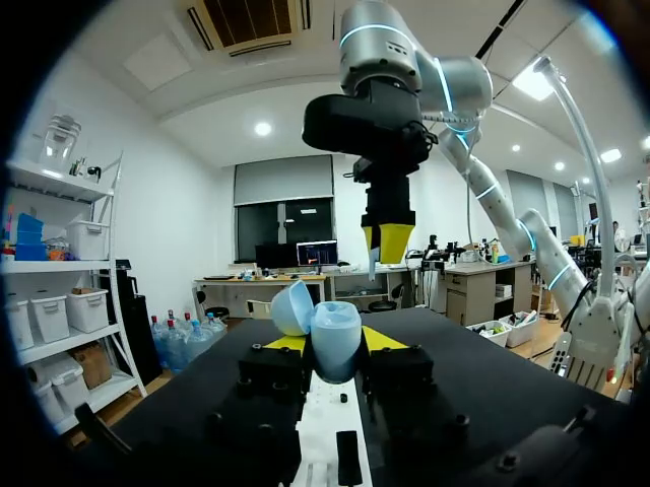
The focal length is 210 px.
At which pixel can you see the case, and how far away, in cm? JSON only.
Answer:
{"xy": [333, 341], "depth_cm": 9.1}

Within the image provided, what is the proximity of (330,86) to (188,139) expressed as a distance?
181.3 centimetres

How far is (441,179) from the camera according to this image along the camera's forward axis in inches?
115.34

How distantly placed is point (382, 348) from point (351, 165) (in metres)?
3.27

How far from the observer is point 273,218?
311.7cm

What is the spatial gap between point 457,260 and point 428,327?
2185mm

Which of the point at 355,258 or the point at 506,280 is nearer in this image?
the point at 506,280

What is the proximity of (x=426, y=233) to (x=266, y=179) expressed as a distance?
2.54 m

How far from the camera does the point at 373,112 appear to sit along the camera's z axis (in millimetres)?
154

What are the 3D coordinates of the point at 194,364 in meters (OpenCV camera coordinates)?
(-0.304, 0.253, 0.337)

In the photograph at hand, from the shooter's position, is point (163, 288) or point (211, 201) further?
point (211, 201)

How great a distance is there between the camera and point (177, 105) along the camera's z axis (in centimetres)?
132.8

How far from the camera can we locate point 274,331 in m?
0.59

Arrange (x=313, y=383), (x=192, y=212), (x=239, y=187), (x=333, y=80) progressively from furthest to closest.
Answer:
(x=239, y=187), (x=192, y=212), (x=333, y=80), (x=313, y=383)

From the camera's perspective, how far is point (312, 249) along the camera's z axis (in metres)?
2.72

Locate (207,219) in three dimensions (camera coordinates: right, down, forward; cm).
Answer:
(-184.1, -40.8, 268.9)

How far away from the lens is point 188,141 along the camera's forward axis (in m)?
1.97

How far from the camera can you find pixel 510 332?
1.15 meters
